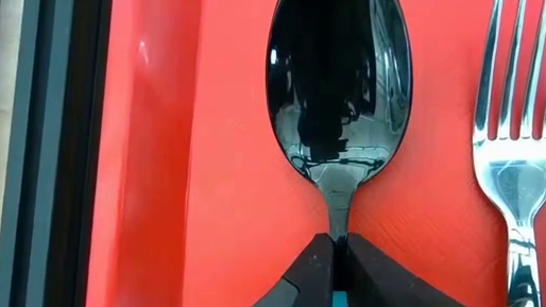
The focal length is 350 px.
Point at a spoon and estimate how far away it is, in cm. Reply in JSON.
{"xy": [339, 54], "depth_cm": 9.5}
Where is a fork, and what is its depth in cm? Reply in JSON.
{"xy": [513, 163], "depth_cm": 10.4}
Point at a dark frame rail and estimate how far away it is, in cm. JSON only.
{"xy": [39, 297], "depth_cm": 12.3}
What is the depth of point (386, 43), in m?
0.092
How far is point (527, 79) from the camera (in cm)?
10.7
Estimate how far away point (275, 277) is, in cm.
11.8
